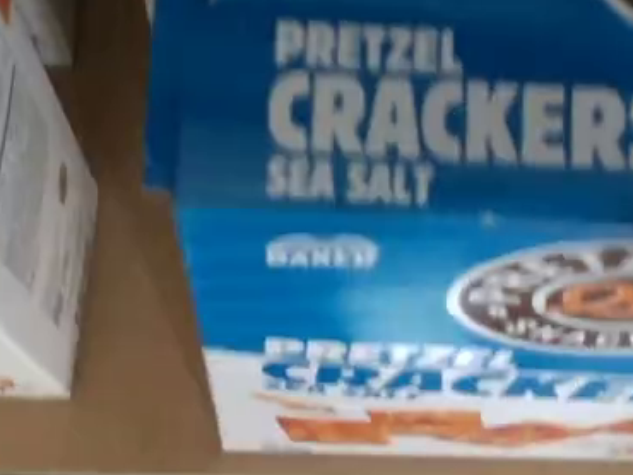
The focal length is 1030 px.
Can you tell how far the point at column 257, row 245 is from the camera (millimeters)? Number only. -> 147
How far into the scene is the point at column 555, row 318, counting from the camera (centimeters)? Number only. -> 17.7
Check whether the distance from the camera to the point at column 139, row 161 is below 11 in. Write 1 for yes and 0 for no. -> 0
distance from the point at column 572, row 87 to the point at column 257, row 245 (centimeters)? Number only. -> 4.8
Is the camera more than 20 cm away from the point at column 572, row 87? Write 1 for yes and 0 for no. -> 0
